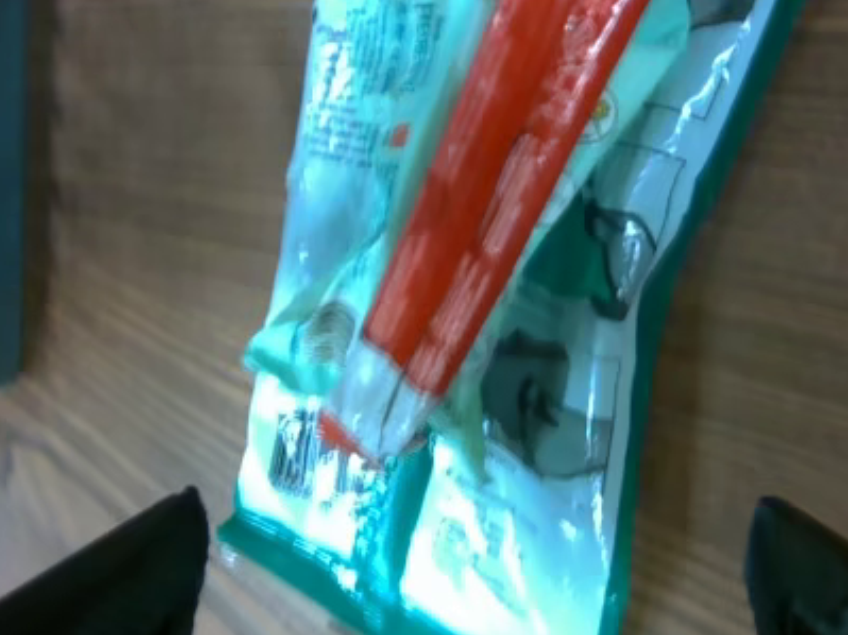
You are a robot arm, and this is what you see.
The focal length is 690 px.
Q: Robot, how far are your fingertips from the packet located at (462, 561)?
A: roughly 4.4in
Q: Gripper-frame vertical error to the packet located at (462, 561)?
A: down: 3.3in
